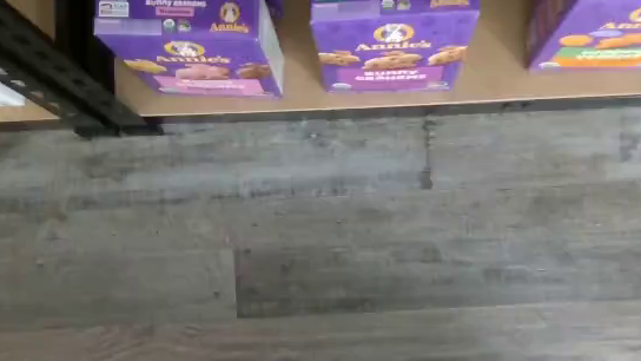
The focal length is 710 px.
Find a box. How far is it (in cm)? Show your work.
Position in the image: (398, 34)
Edges: (314, 36), (471, 36)
Apparent span = 471 - 314 = 157 px
Physical span: about 13.9 cm
Depth = focal length * physical span / apparent span = 710 * 13.9 / 157 = 62.9 cm
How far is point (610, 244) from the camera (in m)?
0.831
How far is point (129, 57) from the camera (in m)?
0.650
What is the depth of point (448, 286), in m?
0.838
